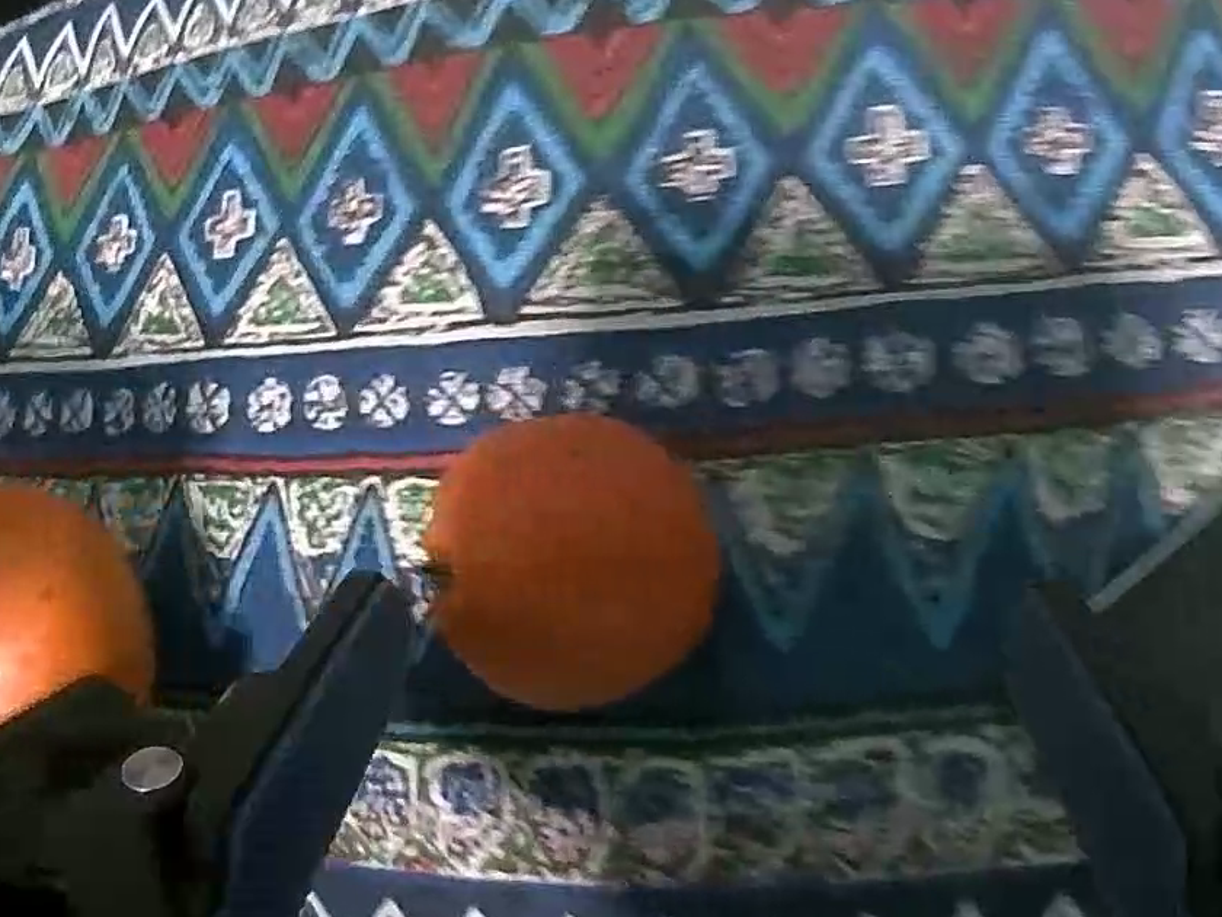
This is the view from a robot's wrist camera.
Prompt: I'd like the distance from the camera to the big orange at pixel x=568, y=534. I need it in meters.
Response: roughly 0.122 meters

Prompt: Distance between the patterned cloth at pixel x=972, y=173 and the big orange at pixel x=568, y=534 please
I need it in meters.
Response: roughly 0.101 meters

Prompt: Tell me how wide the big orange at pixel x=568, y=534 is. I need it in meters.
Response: roughly 0.041 meters

